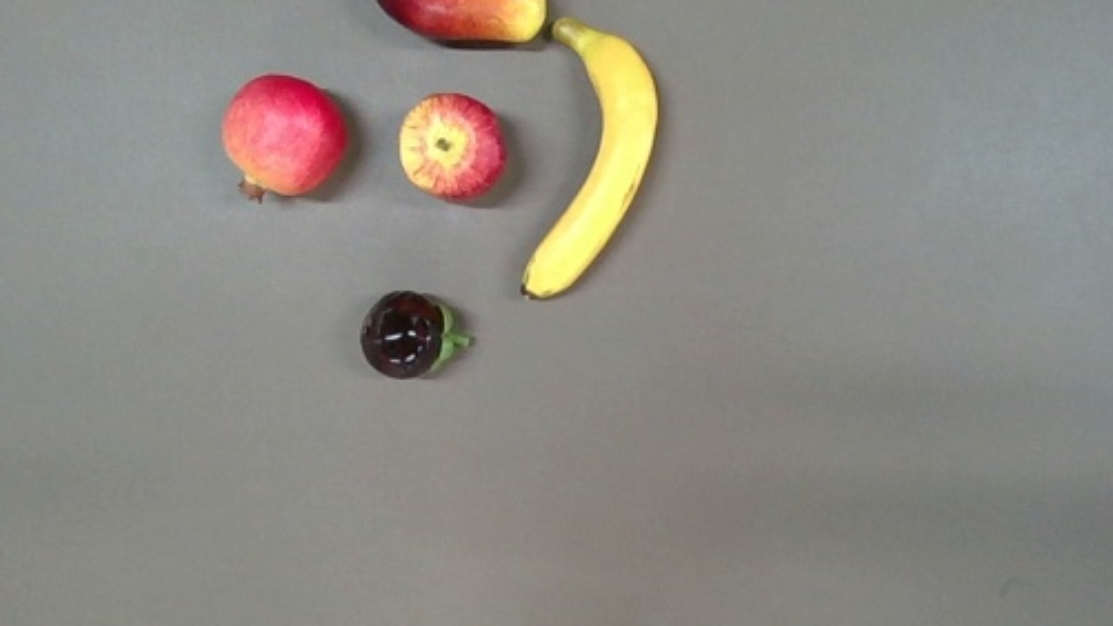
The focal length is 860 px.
Sweeping across the image from its left edge, which of the banana at column 620, row 74 or the red fruit at column 283, row 129 would the gripper draw level with first?
A: the red fruit
B: the banana
A
To grab the apple at column 452, row 140 from the side while staying clear of the red fruit at column 283, row 129, approach from its left or right side, camera's view?
A: left
B: right
B
Would moving the apple at column 452, row 140 a bit to the left, as the camera sees it, bring it sideways closer to the banana at column 620, row 74?
A: yes
B: no
B
